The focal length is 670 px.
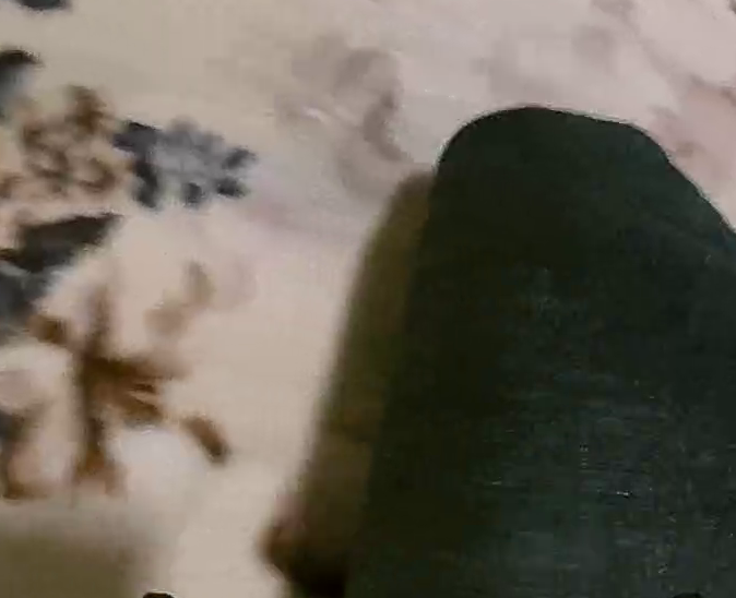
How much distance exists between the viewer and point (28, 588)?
0.146m

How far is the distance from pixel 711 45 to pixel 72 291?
0.702 ft

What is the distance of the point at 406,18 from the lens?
187 millimetres

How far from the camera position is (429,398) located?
14.0cm

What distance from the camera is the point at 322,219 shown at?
0.179 m

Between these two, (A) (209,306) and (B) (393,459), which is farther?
(A) (209,306)

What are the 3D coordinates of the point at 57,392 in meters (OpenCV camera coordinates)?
(-0.081, 0.021, 0.161)

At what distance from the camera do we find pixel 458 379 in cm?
13.8

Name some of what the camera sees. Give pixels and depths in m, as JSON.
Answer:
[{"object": "pants", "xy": [633, 461], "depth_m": 0.129}]

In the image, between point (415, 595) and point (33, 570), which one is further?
point (33, 570)

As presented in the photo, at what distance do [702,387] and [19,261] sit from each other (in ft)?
0.577

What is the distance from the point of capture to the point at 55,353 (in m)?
0.164

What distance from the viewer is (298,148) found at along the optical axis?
0.594 ft

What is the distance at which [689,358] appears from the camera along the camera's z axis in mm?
139

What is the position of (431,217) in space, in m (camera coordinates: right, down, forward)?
(0.015, -0.020, 0.164)

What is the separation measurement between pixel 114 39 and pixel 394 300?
4.49 inches

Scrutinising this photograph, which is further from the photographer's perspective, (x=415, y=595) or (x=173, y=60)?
(x=173, y=60)
